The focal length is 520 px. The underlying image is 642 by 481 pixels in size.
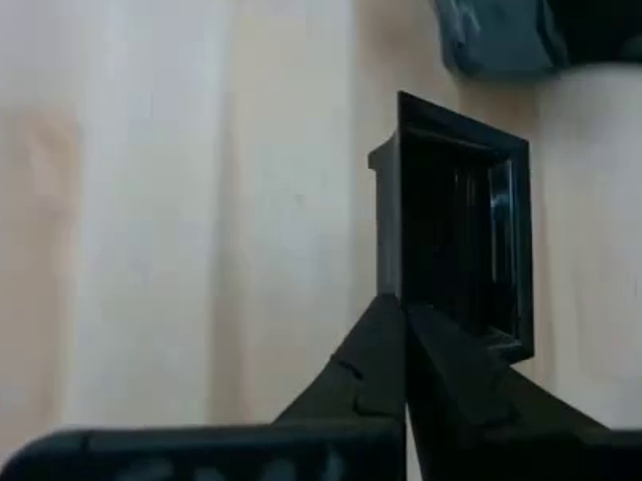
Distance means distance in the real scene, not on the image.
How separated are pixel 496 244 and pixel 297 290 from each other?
0.223 ft

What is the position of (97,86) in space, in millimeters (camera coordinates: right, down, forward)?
(-74, -51, 177)

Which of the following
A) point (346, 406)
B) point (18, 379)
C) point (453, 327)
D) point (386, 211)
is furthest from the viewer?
point (18, 379)

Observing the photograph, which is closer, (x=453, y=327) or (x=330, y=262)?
(x=453, y=327)

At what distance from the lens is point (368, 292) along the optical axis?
18.0 centimetres

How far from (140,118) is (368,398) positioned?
0.472ft

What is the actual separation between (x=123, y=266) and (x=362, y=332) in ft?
0.353

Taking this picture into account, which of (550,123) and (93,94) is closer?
(93,94)

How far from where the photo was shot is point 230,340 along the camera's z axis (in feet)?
0.561

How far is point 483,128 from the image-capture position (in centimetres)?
13.7

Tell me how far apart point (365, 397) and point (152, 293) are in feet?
0.393

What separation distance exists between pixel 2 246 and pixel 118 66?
0.069m

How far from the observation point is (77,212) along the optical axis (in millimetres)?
170

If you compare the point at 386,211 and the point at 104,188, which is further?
the point at 104,188

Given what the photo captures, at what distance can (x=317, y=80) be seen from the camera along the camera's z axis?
18.9 cm

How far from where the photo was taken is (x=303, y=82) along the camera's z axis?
18.8 cm

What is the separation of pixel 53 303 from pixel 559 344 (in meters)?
0.174

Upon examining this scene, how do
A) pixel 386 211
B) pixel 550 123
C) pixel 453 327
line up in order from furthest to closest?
pixel 550 123 → pixel 386 211 → pixel 453 327

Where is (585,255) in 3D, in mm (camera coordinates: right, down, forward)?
(104, 6, 194)

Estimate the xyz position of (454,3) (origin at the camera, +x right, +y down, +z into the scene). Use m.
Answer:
(0.046, -0.080, 0.170)

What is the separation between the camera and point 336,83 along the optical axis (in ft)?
0.622

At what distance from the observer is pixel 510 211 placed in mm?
142

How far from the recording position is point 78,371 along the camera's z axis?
163 millimetres
